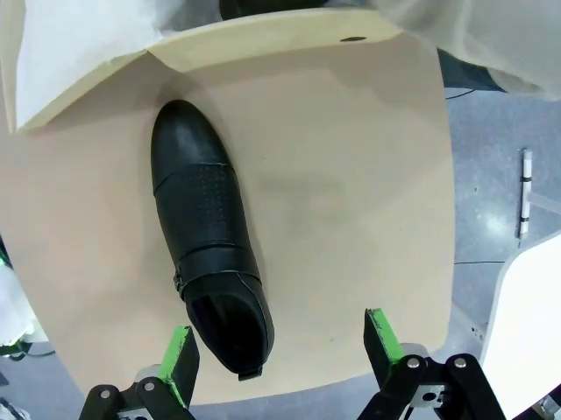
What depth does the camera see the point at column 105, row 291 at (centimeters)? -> Approximately 35.1cm
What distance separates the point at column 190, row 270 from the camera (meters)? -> Approximately 0.255m
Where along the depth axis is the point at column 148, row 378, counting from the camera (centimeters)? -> Approximately 9.6cm
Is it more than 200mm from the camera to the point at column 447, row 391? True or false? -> False
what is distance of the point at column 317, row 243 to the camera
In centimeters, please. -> Approximately 35.3cm
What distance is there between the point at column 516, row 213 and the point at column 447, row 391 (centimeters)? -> Approximately 174.2cm
